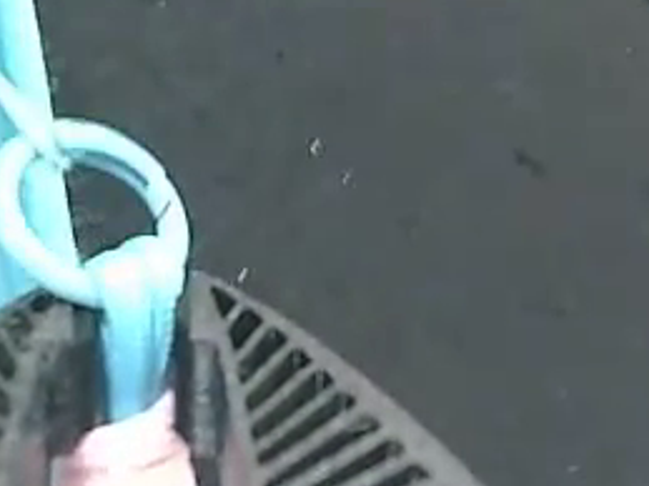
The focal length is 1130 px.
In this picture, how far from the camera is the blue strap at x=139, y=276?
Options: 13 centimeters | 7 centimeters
13 centimeters

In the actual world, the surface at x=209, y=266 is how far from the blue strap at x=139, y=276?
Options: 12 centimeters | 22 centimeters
22 centimeters

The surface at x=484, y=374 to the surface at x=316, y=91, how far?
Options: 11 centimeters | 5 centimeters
11 centimeters

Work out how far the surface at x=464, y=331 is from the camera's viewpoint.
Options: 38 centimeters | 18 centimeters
38 centimeters

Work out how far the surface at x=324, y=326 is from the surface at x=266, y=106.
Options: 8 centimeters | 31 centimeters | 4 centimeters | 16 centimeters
8 centimeters

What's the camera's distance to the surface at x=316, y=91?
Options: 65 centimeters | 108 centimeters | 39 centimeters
39 centimeters

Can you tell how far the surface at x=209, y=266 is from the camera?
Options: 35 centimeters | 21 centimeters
35 centimeters

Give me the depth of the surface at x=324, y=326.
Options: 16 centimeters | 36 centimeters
36 centimeters

